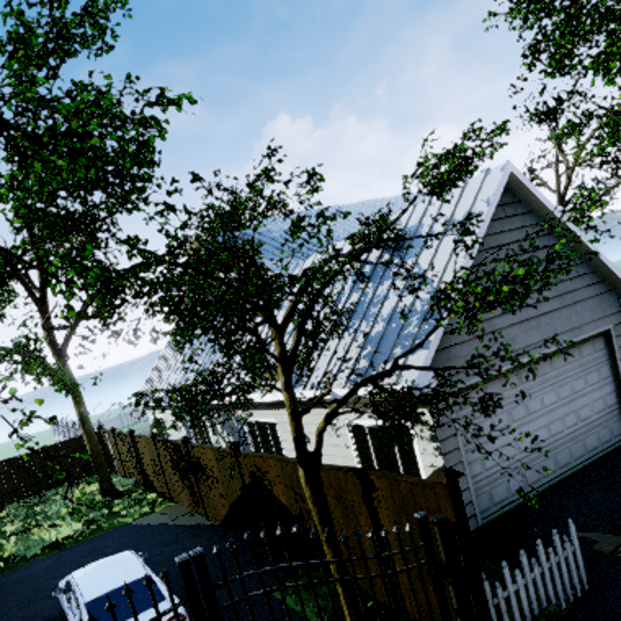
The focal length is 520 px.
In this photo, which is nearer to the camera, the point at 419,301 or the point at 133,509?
the point at 419,301

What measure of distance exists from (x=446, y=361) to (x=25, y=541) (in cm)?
1500

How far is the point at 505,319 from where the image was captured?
1061 cm

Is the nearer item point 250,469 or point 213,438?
point 250,469

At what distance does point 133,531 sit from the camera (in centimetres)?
1466

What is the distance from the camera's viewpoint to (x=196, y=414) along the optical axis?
858cm

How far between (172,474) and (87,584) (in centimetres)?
848

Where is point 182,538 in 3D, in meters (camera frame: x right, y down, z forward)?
(-3.49, 6.24, 13.19)

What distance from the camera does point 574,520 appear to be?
9362 mm

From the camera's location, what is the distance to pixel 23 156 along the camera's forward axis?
7.09m

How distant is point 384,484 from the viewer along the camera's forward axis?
7.59 metres

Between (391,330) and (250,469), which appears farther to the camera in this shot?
(250,469)

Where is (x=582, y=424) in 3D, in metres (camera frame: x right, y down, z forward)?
(5.61, 2.48, 11.62)

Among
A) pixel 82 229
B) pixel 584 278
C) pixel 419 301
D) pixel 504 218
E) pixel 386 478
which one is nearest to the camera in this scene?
pixel 386 478

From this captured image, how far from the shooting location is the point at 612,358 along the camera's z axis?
1245cm

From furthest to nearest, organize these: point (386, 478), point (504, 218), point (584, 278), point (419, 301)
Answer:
point (584, 278) → point (504, 218) → point (419, 301) → point (386, 478)

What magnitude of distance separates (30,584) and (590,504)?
13.2 meters

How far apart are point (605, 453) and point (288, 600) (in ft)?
24.4

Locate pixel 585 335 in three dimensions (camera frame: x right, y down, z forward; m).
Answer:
(5.62, 0.66, 11.85)

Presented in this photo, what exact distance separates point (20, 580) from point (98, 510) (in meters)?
5.51

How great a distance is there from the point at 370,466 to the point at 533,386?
356 centimetres

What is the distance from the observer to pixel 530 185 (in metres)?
11.1

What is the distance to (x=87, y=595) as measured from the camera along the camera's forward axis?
7670 mm
